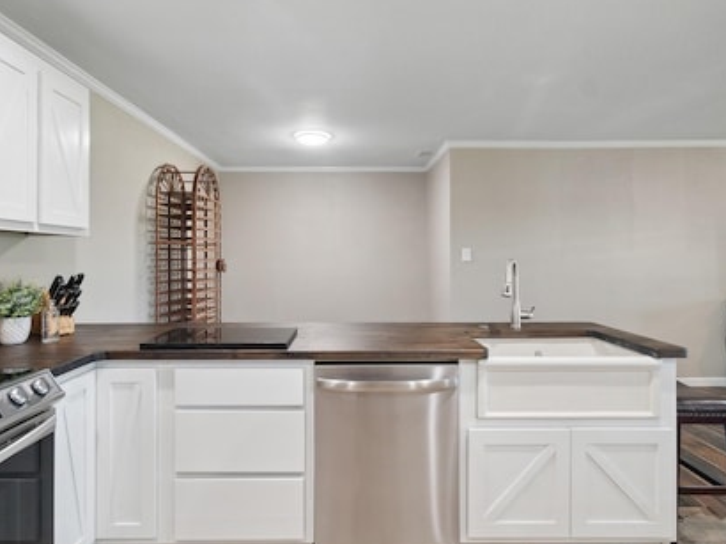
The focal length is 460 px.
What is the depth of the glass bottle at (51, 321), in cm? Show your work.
Edge pixels: (46, 292), (47, 343)
Actual size ≈ 24.2 cm
Size in the image = √((47 - 46)² + (343 - 292)²) = 51 px
Distance from the camera = focal length · actual size / size in the image = 460 · 24.2 / 51 = 218.3 cm
